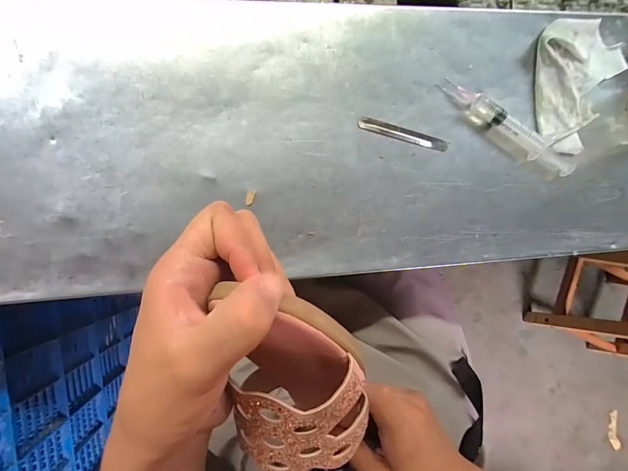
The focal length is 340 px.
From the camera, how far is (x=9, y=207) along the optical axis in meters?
0.270

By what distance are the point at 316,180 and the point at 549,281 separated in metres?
1.273

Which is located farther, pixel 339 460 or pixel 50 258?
pixel 50 258

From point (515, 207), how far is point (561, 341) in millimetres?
1131

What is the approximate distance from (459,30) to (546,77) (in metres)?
0.099

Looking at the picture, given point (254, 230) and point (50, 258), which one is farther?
point (50, 258)

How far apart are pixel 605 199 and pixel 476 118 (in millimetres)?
160

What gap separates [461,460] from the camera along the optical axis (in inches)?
11.85

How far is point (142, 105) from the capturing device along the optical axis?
0.286 m

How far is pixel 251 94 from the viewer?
0.976 feet

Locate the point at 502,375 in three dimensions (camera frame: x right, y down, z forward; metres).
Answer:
(0.633, 0.468, 1.147)

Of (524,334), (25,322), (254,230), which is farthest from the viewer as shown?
(524,334)

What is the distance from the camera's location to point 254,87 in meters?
0.298

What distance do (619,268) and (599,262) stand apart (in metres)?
0.059

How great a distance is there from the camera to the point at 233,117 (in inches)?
11.64

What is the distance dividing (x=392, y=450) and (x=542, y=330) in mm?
1172

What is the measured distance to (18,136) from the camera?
0.885 ft

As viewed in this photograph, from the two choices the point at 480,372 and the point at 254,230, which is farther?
the point at 480,372

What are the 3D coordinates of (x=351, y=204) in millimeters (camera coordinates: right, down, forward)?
(34, -28, 310)

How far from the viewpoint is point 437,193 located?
1.061ft

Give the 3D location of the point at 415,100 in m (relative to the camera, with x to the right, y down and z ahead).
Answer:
(0.096, -0.128, 0.324)

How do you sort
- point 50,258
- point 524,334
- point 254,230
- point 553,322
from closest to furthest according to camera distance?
point 254,230 < point 50,258 < point 553,322 < point 524,334

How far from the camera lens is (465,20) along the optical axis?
0.323 m
